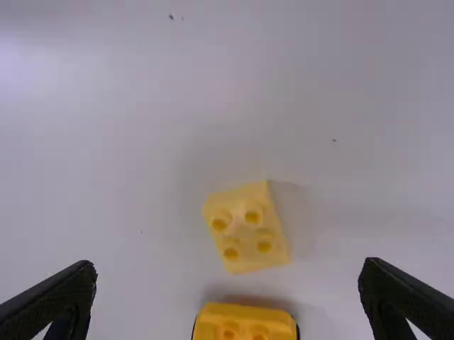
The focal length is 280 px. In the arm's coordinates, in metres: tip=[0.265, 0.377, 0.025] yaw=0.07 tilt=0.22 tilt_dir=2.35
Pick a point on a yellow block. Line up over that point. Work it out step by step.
Yellow block: pixel (240, 215)
Where the gripper would land: (241, 225)
Gap right in the picture ≈ -0.001 m
Gap up in the picture ≈ 0.005 m
Picture right, in the arm's axes = (cos(yaw), sin(yaw)) = (cos(0.07), sin(0.07)) = (0.998, 0.070)
Picture up, in the arm's axes = (-sin(yaw), cos(yaw)) = (-0.070, 0.998)
Move = gap right * picture right + gap up * picture up = -0.001 * (0.998, 0.070) + 0.005 * (-0.070, 0.998) = (-0.001, 0.005) m
Target = tip + move = (0.265, 0.377) + (-0.001, 0.005) = (0.264, 0.382) m
Length of the move = sqrt((-0.001)^2 + 0.005^2) = 0.005 m
Lined up already (within 0.02 m)? 0.005 < 0.02, so yes
